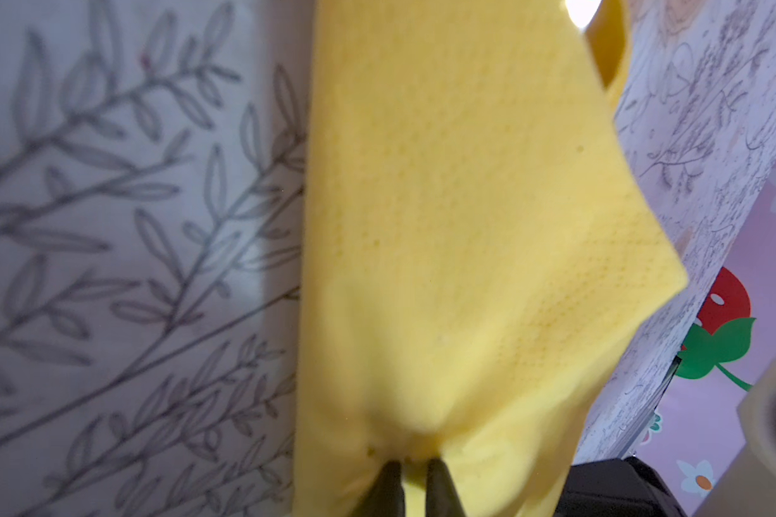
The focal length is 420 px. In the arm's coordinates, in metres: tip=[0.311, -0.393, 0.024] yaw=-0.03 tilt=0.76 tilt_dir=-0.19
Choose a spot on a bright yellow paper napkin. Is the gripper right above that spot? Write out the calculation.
Bright yellow paper napkin: pixel (416, 372)
Where the gripper would land: (380, 447)
Error right in the image ≈ 0.002 m
Error up in the image ≈ 0.032 m
Image right, in the arm's axes = (cos(yaw), sin(yaw)) = (cos(-0.03), sin(-0.03)) = (1.000, -0.030)
Image up, in the arm's axes = (-sin(yaw), cos(yaw)) = (0.030, 1.000)
Move = error right × image right + error up × image up = 0.002 × (1.000, -0.030) + 0.032 × (0.030, 1.000) = (0.003, 0.032) m
Goal = tip + move = (0.311, -0.393) + (0.003, 0.032) = (0.314, -0.361) m
Distance to move = √(0.003² + 0.032²) = 0.032 m
Lined up (within 0.02 m)? 0.032 ≥ 0.02, so no
